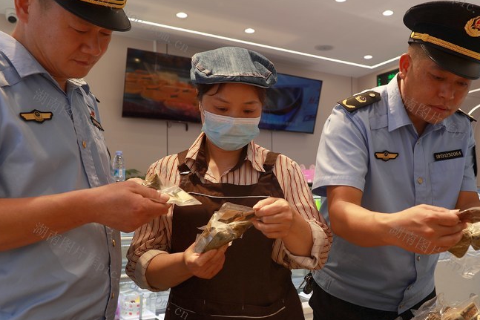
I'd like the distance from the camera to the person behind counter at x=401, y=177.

1.89 m, roughly.

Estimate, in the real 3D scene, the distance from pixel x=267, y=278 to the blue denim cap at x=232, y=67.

roughly 0.58 m

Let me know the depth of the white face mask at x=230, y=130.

1.66 m from the camera.

